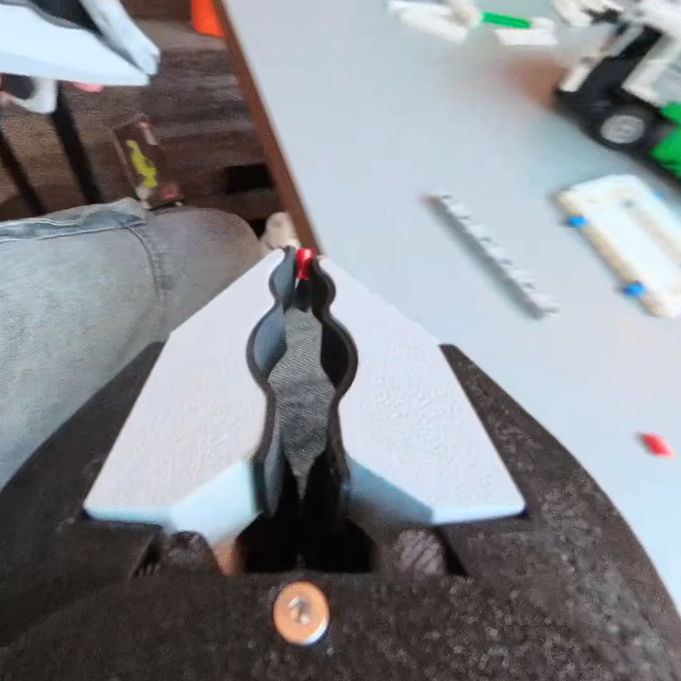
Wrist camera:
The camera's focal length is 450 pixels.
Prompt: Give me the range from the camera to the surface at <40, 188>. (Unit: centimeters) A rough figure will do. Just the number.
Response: 103

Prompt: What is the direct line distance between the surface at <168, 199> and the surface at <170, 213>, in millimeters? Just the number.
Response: 616

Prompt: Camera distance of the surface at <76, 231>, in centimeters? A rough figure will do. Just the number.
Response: 36

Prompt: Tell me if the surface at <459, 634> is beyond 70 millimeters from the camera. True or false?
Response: False.

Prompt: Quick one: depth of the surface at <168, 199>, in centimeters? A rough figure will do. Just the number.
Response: 93

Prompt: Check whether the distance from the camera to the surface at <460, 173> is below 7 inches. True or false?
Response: False.

